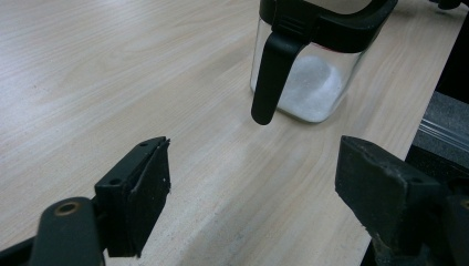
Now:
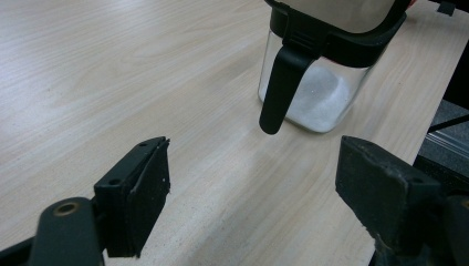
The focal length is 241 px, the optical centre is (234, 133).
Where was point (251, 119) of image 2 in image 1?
[244, 110]
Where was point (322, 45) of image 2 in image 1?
[312, 30]
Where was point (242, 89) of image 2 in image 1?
[234, 81]
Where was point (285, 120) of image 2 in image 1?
[278, 110]
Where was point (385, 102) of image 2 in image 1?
[379, 91]
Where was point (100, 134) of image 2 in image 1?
[88, 130]
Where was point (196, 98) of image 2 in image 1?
[187, 91]
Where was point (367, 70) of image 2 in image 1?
[360, 56]
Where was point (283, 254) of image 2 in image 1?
[278, 245]
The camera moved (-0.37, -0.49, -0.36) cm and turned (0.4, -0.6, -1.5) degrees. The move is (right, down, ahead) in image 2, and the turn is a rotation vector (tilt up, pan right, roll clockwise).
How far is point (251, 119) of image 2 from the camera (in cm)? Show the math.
Same point in image 1: (244, 110)
Lens distortion: small
With the camera's turn undone = (244, 110) rotated by (-0.4, 0.6, 1.5) degrees = (247, 112)
Parallax in y = 112 - 119 = -7 px, too small to triangulate
Estimated depth ≈ 20.2 cm
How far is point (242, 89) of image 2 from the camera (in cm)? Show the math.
Same point in image 1: (234, 81)
Lens distortion: small
With the camera's turn undone = (234, 81) rotated by (-0.4, 0.6, 1.5) degrees = (238, 83)
Parallax in y = 83 - 89 = -6 px, too small to triangulate
Estimated depth ≈ 22.5 cm
